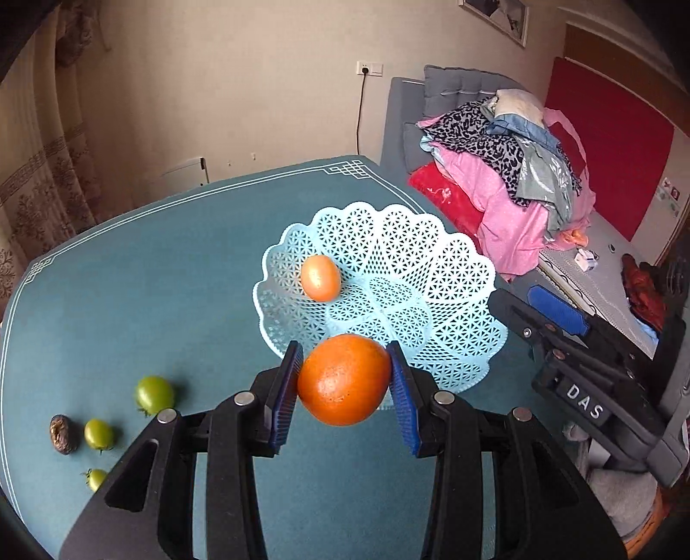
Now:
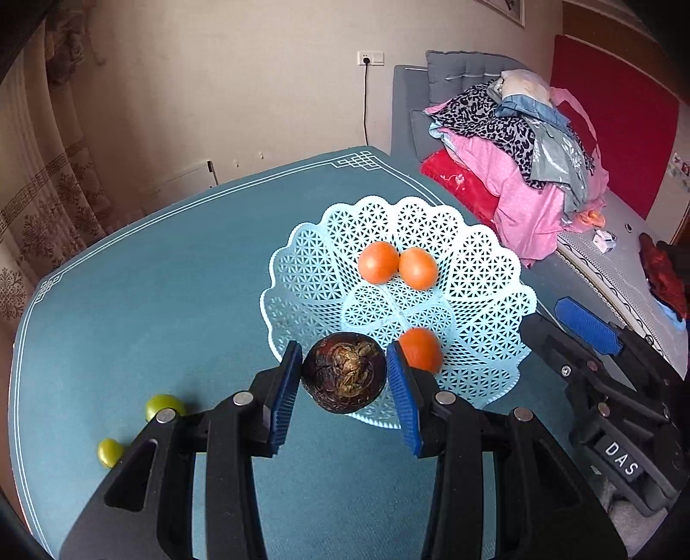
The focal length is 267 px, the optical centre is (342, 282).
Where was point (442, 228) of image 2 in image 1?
[424, 235]
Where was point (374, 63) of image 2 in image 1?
[372, 73]
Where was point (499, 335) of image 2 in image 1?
[472, 334]
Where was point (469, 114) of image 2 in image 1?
[461, 130]
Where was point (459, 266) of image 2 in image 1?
[438, 270]
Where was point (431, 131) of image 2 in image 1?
[422, 144]
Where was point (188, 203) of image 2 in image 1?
[180, 198]
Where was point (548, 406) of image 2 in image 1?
[519, 405]
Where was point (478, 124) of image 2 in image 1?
[469, 140]
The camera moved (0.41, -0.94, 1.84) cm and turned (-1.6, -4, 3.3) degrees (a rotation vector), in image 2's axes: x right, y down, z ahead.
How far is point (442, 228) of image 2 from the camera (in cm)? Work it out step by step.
Same point in image 1: (424, 235)
Lens distortion: too large to triangulate
Estimated depth ~ 25.6 cm
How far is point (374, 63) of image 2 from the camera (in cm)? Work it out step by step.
Same point in image 1: (372, 73)
Lens distortion: too large to triangulate
Estimated depth ~ 113.0 cm
